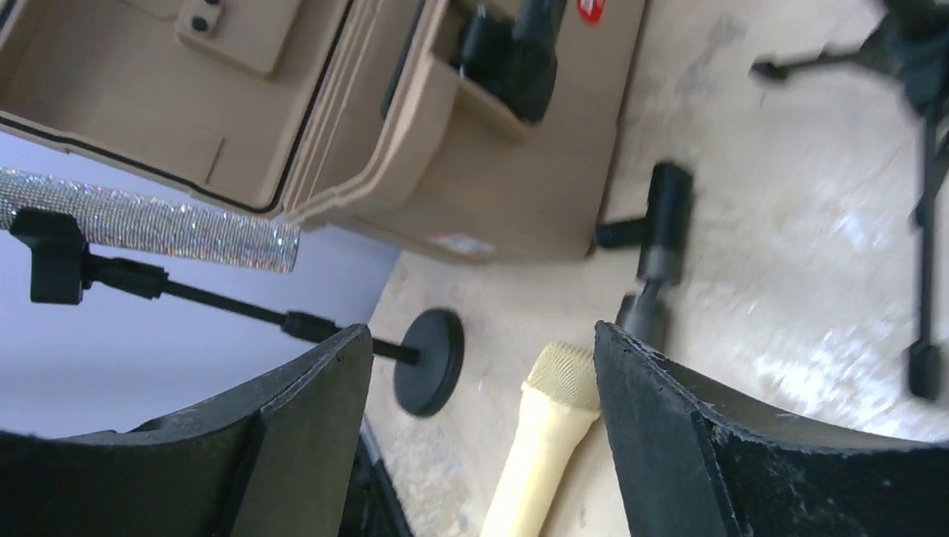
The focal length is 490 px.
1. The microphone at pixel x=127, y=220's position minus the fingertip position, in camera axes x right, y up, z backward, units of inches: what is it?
(-9.3, 2.5, -6.8)
